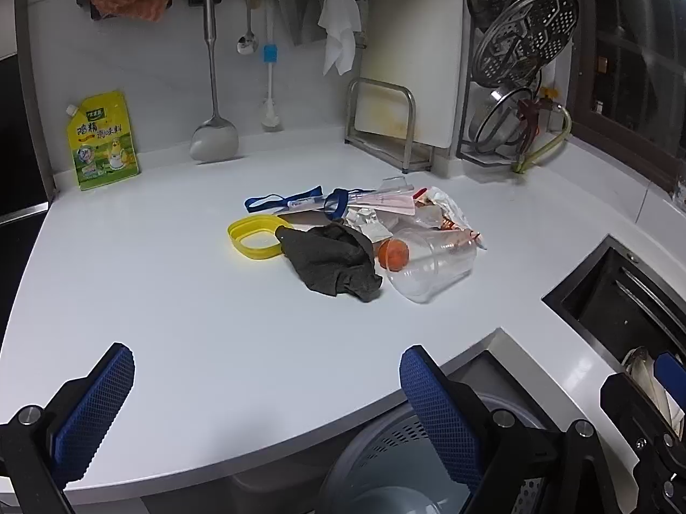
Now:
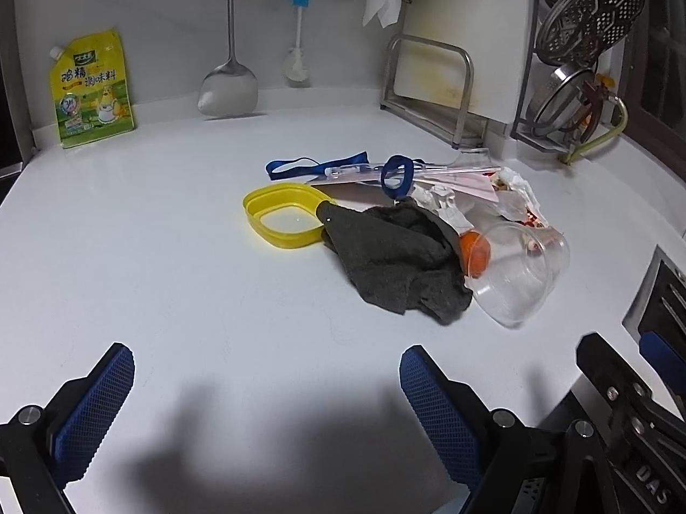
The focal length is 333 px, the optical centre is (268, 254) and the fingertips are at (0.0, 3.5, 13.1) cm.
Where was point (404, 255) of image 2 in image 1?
[332, 257]
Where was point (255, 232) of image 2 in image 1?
[237, 250]
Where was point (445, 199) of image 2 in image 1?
[369, 217]
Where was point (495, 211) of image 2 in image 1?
[414, 222]
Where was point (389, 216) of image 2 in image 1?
[324, 233]
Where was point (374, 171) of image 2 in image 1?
[324, 201]
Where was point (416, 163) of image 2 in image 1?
[353, 192]
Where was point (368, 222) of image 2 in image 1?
[307, 237]
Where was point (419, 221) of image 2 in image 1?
[343, 234]
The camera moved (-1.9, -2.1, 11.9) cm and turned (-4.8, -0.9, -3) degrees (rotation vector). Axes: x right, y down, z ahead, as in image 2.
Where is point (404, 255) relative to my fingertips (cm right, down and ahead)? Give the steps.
In image 1: (332, 257)
Lens distortion: too large to triangulate
Depth by eye: about 20.1 cm
Right of the camera: about 8.8 cm
Down from the camera: about 0.1 cm
Offset = (right, down, depth) - fingertips = (8.8, 0.1, 20.1) - (0.0, 3.5, 13.1) = (8.8, -3.4, 7.0) cm
Between the fingers? no
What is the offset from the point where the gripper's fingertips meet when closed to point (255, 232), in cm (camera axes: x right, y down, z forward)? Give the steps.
In image 1: (237, 250)
Lens distortion: small
Corrected for the turn = (237, 250) rotated by (4.8, 0.9, 3) degrees = (243, 221)
Parallax in x = 243 - 255 = -12 px
Pixels from centre = 243 - 268 = -25 px
Depth = (focal length * move right - pixels from centre * move ahead) / parallax = (333 * (-1.9) - (-25) * 11.9) / (-12) = (-632.7 - (-297.5)) / (-12) = -335.2 / (-12) = 27.9 cm
Right of the camera = (x - centre x) * depth / focal length = (255 - 268) * 27.9 / 333 = -1.1 cm
Down from the camera = (y - centre y) * depth / focal length = (232 - 254) * 27.9 / 333 = -1.8 cm
Offset = (right, down, depth) - fingertips = (-1.1, -1.8, 27.9) - (0.0, 3.5, 13.1) = (-1.1, -5.3, 14.8) cm
Between the fingers? no
